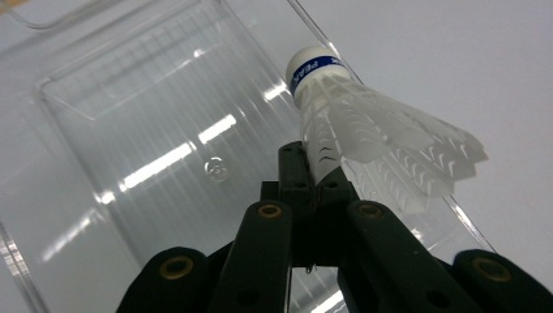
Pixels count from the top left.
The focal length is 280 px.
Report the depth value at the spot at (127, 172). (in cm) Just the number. 19.0
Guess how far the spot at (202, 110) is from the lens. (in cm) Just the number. 20.1
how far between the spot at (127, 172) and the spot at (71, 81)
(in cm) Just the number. 8.1
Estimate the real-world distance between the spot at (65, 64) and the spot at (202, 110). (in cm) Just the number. 10.6
